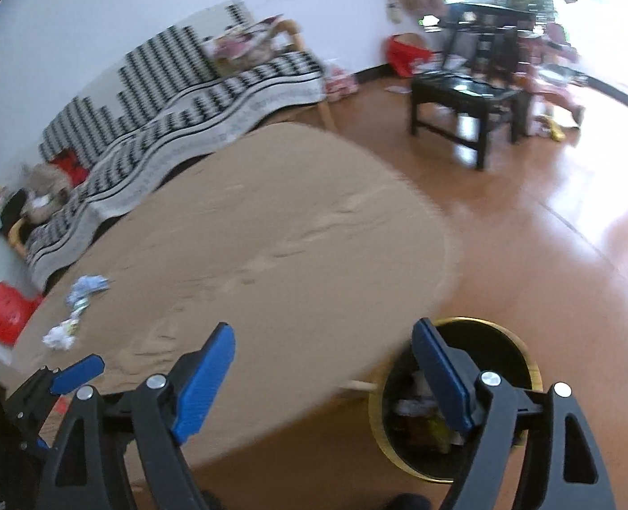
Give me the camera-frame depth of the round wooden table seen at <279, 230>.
Approx. 31.7 cm.

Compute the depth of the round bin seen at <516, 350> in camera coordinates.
Approx. 30.5 cm.

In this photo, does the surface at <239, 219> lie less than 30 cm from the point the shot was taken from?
No.

